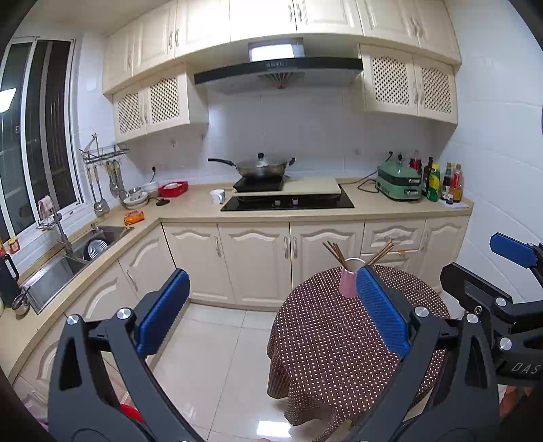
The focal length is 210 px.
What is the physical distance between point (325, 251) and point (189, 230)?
0.805m

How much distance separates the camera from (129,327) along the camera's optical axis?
0.203ft

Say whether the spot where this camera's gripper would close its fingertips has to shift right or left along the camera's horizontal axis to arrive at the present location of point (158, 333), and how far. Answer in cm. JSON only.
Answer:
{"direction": "left", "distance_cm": 5.3}

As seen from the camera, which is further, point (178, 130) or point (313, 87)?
point (178, 130)

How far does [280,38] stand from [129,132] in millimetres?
1264

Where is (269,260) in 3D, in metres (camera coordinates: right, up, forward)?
(-0.021, -0.295, 1.195)

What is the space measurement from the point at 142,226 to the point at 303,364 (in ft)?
3.592

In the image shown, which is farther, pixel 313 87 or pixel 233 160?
pixel 233 160

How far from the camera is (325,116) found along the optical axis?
53.70 inches

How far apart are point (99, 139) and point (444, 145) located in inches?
103.48

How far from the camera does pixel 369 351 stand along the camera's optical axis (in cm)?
40.9

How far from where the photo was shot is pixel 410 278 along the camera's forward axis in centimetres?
63.0

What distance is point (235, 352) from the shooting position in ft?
3.519

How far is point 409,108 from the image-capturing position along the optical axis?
974 mm

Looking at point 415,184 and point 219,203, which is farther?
point 219,203

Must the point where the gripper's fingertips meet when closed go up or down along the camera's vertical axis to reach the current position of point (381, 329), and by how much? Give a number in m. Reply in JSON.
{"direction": "down", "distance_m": 0.018}

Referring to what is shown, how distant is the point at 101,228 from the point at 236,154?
44.46 inches

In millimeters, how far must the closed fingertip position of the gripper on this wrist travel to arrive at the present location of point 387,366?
503

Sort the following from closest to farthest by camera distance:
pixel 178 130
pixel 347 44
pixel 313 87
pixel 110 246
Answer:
pixel 110 246 → pixel 347 44 → pixel 313 87 → pixel 178 130

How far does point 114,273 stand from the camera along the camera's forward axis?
0.760 meters

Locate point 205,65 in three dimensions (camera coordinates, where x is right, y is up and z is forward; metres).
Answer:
(-0.466, 1.006, 1.149)

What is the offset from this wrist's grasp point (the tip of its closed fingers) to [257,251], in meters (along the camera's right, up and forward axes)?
(-0.089, -0.200, 1.045)

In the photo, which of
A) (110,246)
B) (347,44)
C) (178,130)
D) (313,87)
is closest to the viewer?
(110,246)

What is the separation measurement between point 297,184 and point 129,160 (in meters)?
1.448

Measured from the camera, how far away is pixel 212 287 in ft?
4.439

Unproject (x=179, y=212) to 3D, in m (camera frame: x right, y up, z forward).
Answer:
(-0.586, -0.016, 1.217)

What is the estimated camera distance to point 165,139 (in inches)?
61.88
